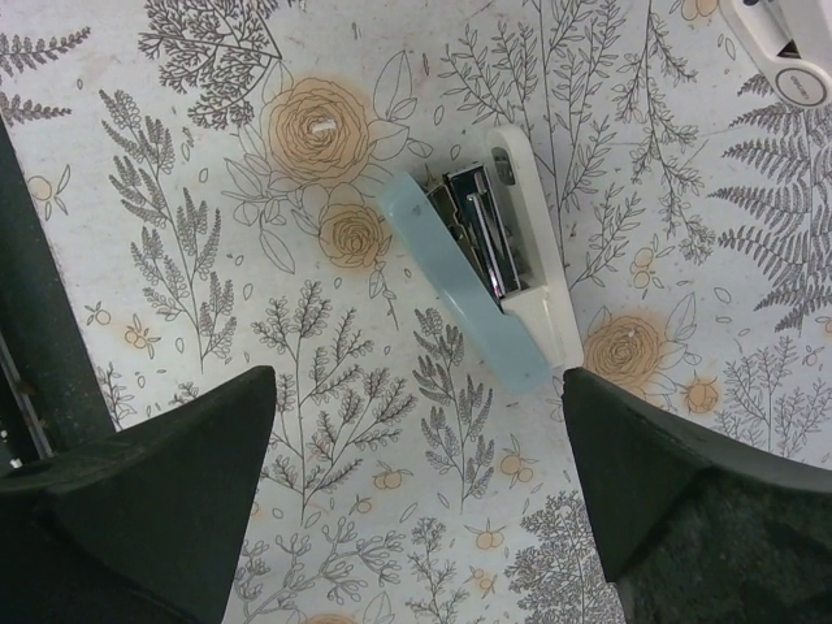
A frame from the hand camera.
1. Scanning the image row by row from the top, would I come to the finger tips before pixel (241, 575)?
yes
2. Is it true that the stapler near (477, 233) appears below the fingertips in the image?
no
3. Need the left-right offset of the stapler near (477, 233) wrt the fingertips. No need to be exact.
2cm to the right
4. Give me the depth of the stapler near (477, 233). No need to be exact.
~19cm
